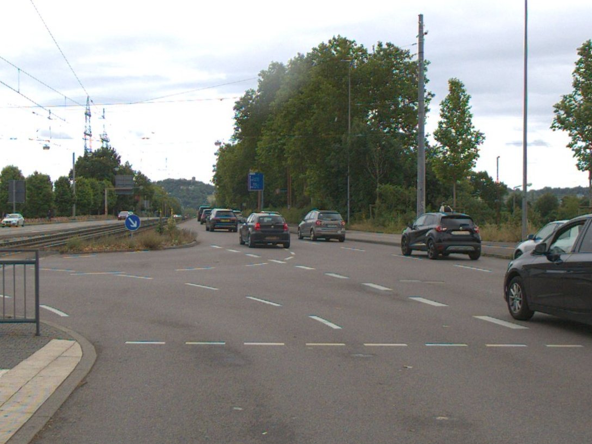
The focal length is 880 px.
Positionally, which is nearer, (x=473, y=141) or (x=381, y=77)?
(x=473, y=141)

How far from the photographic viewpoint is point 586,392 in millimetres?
8101

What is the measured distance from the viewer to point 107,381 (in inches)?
322

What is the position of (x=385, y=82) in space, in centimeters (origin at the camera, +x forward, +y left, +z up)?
(6932, -690, 1031)

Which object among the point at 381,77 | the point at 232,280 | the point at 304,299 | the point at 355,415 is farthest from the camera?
the point at 381,77

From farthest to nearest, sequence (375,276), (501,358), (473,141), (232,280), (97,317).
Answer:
(473,141), (375,276), (232,280), (97,317), (501,358)

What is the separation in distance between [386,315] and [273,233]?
2214 centimetres

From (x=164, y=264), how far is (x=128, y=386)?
17.6 m

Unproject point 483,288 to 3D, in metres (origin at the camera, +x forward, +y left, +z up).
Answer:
(19.07, -3.97, -1.34)

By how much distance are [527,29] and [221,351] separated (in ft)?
111

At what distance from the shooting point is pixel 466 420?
7.03 metres

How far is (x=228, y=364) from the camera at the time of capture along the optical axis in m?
9.17

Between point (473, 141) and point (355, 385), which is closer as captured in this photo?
point (355, 385)

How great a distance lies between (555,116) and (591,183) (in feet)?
10.0

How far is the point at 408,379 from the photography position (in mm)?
8550

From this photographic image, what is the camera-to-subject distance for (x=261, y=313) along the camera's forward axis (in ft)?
45.2

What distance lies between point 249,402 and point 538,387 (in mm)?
2727

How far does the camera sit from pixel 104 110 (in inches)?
2017

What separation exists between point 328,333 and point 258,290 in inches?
250

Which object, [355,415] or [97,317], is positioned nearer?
[355,415]

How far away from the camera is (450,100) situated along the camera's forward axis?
48.7 m

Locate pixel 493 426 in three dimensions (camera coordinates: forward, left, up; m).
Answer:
(6.81, -1.50, -1.47)

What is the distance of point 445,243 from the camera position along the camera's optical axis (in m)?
30.2
